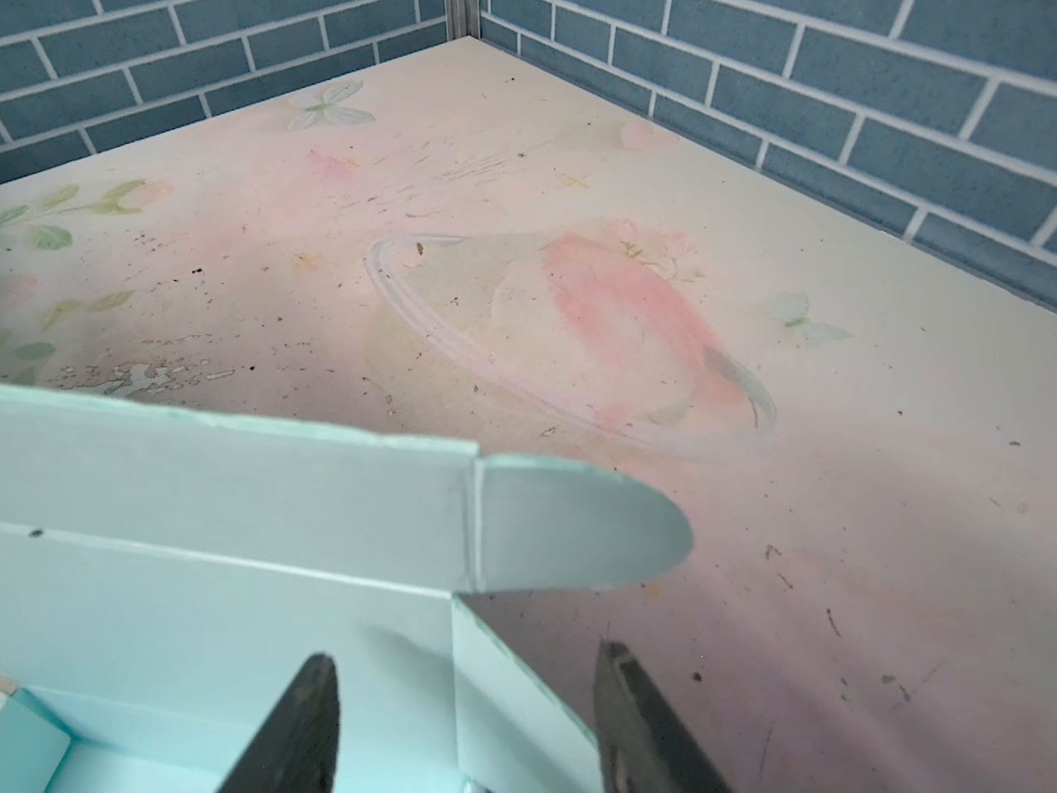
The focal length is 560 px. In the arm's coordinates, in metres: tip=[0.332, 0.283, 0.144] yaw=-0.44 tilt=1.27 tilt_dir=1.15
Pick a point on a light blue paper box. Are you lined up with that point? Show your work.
Light blue paper box: at (137, 554)
Spot straight below the gripper: (464, 769)
Error right in the image ≈ -0.059 m
Error up in the image ≈ 0.019 m
Image right, in the arm's axes = (cos(yaw), sin(yaw)) = (cos(-0.44), sin(-0.44)) = (0.905, -0.426)
Image up, in the arm's axes = (-sin(yaw), cos(yaw)) = (0.426, 0.905)
Move = error right × image right + error up × image up = -0.059 × (0.905, -0.426) + 0.019 × (0.426, 0.905) = (-0.045, 0.042) m
New position = tip + move = (0.332, 0.283) + (-0.045, 0.042) = (0.287, 0.325) m
Distance to move = √((-0.045)² + 0.042²) = 0.062 m
Lined up (within 0.02 m)? 0.062 ≥ 0.02, so no
